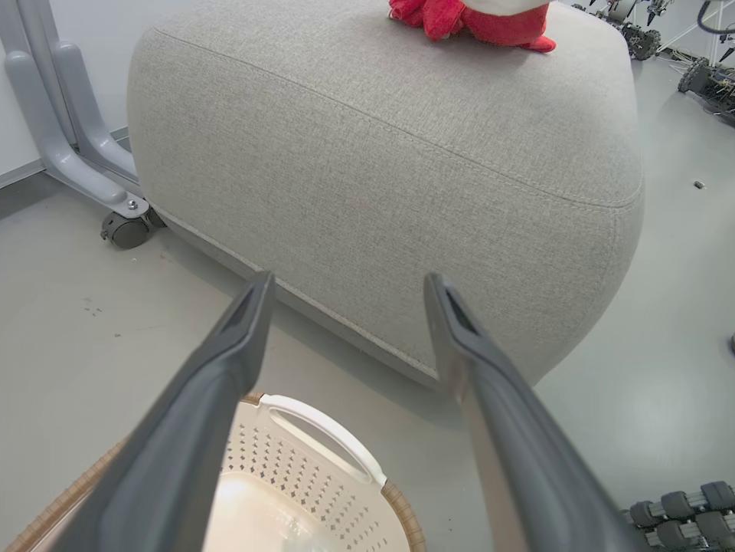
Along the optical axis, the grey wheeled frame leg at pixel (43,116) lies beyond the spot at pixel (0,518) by 19 cm.
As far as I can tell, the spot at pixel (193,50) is 34 cm from the camera.
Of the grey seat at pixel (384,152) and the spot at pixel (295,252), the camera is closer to the grey seat at pixel (384,152).
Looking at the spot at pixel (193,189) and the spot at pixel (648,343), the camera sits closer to the spot at pixel (193,189).
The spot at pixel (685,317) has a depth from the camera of 73 cm.
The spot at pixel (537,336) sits 33 cm from the camera.
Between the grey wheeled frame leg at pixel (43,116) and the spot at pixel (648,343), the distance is 102 cm.
